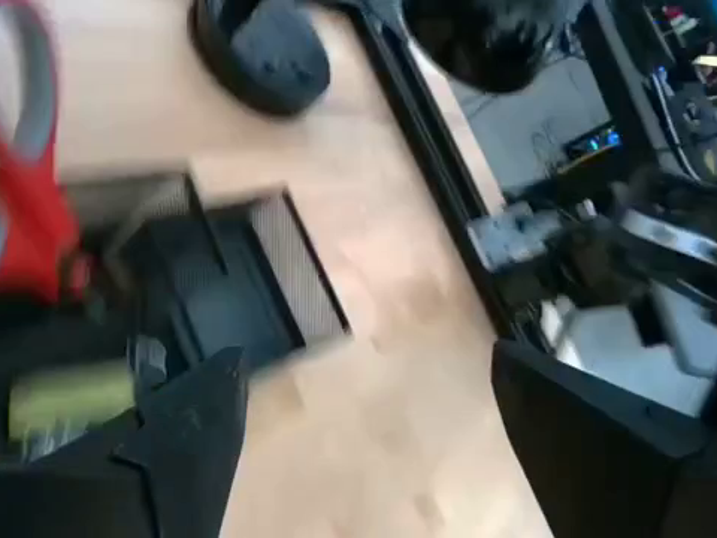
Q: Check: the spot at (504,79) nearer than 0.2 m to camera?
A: No
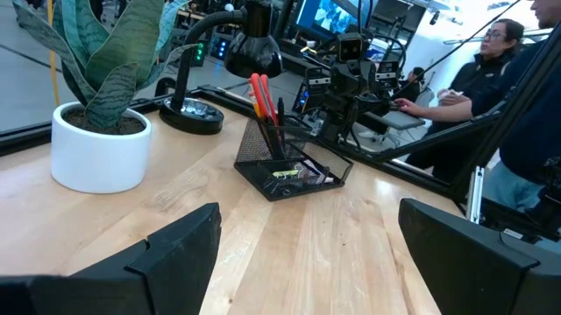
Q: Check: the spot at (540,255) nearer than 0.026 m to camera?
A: No
